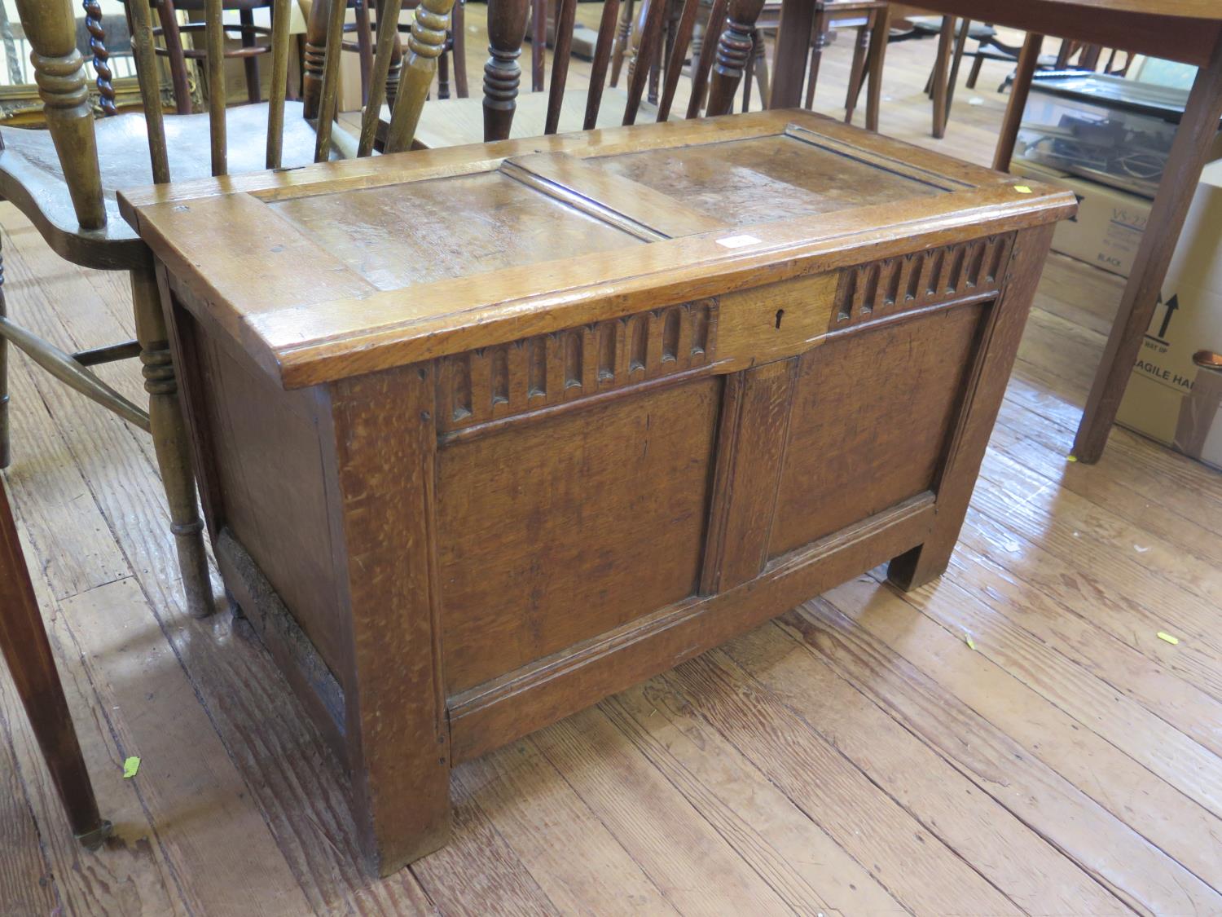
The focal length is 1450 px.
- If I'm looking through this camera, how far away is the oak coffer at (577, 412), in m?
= 1.281
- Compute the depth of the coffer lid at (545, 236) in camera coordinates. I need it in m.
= 1.334
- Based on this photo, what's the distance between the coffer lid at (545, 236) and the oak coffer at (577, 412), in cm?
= 17.5
